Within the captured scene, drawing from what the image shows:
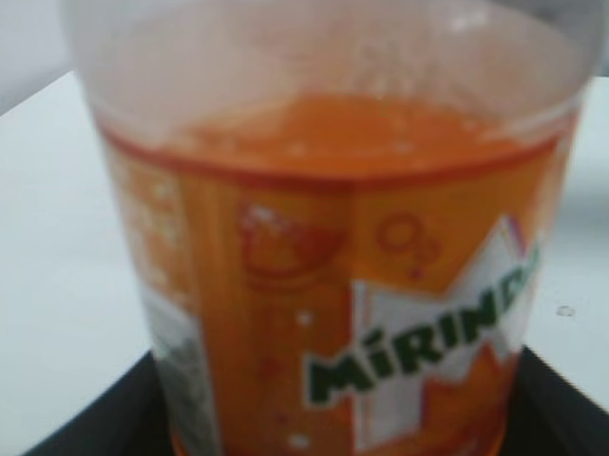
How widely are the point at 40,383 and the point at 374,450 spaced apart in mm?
202

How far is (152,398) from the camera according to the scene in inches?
3.74

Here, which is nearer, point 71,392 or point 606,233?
point 71,392

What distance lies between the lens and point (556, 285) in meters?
0.285

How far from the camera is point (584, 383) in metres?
0.238

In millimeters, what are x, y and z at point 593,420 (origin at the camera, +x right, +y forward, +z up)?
(41, 84, -27)

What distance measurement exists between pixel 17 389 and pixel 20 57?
0.370 metres

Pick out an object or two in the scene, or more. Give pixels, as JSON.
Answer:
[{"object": "bottle", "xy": [335, 270]}]

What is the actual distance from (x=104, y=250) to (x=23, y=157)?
0.125 m

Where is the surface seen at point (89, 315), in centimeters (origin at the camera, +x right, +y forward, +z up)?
(-9.8, 27.1, -3.9)

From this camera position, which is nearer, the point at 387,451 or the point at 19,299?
the point at 387,451

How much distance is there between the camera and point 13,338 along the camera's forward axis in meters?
0.260

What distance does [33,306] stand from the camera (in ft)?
0.906

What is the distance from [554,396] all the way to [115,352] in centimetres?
20.4

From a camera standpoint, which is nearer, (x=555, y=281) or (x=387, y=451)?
(x=387, y=451)

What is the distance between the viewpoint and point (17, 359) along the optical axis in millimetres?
250

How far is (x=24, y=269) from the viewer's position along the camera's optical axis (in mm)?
297

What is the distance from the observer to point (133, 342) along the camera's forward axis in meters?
0.258
